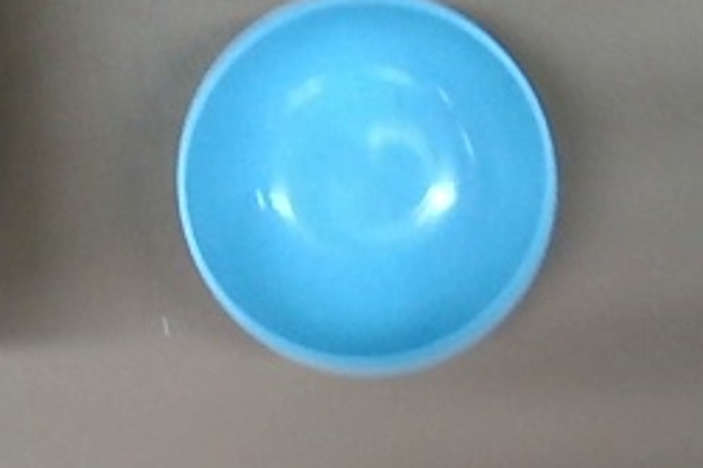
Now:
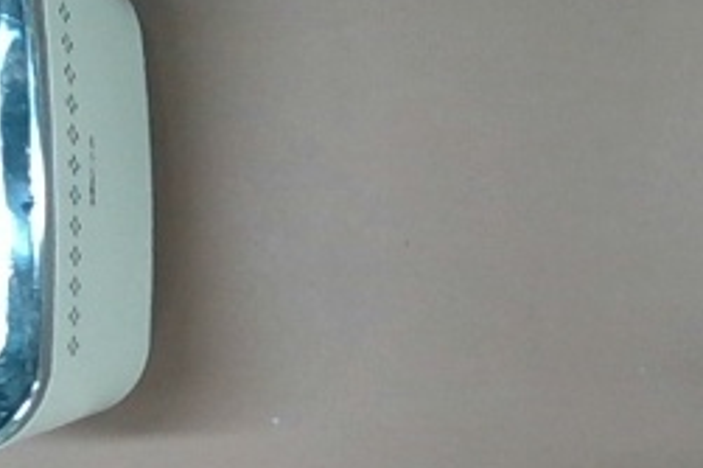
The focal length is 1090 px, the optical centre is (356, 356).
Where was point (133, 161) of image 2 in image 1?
out of view
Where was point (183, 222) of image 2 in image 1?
[22, 50]
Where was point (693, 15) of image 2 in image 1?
out of view
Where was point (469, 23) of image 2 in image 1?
out of view
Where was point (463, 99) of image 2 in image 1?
out of view
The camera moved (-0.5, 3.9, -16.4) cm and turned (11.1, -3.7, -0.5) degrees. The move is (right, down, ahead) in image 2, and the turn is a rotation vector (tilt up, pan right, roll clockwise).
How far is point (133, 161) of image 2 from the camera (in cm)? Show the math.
Same point in image 1: out of view, so can't triangulate
Depth ≈ 56.1 cm
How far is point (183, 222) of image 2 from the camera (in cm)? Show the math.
Same point in image 1: (22, 50)
Lens distortion: small
With the camera's turn undone = (22, 50) rotated by (-11.1, 3.7, 0.5) degrees = (109, 270)
Parallax in x = 109 − 183 = -74 px
Pixels from centre = 109 − 356 = -247 px
Depth = (focal length × move right − pixels from centre × move ahead) ÷ parallax = (1090 × (-0.5) − (-247) × (-16.4)) ÷ (-74) = (-545 − 4050.8) ÷ (-74) = -4595.8 ÷ (-74) = 62.1 cm
